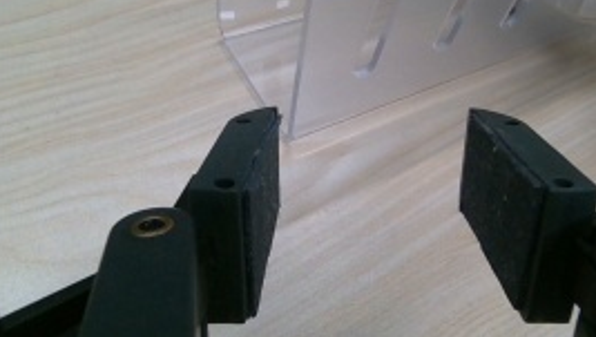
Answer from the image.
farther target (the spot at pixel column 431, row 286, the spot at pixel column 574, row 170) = the spot at pixel column 431, row 286
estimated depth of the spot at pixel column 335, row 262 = 6.6 inches
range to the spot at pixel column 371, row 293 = 6.4 inches
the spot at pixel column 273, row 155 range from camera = 4.4 inches
